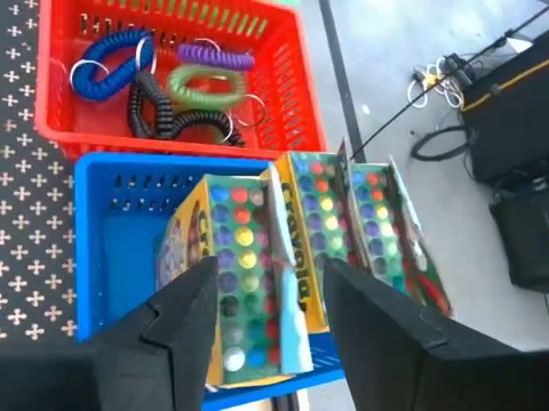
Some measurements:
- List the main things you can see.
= Red basket, coiled wristbands, blue basket, colourful boxes, cables
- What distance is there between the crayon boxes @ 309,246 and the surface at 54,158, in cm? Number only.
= 15.4
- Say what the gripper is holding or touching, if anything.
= Apparently a colourful box between its fingers
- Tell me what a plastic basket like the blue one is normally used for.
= It is normally used for holding and organising small items.
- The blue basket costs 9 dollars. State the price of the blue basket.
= 9 dollars
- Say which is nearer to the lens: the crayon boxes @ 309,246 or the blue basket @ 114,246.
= crayon boxes
